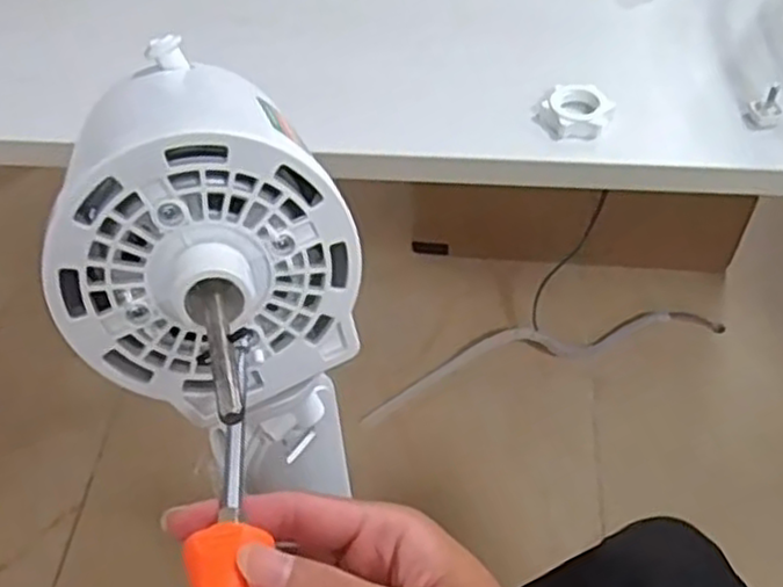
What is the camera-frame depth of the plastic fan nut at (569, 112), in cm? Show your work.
Opposite edges: (534, 113), (613, 113)
Actual size across the view ≈ 6.1 cm
Size in pixels = 613 - 534 = 79 px
Focal length ≈ 800 px
Distance = focal length · actual size / size in pixels = 800 · 6.1 / 79 = 61.8 cm
